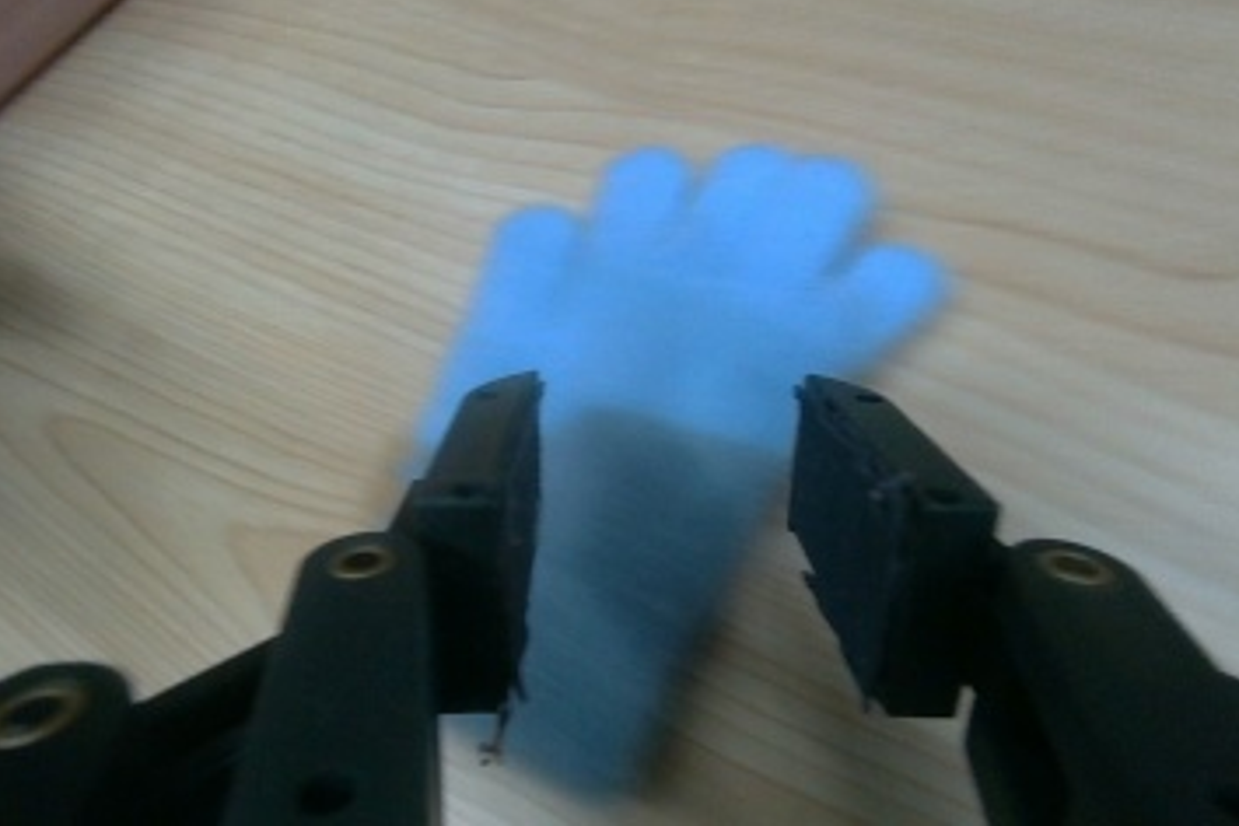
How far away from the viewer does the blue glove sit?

~14 cm

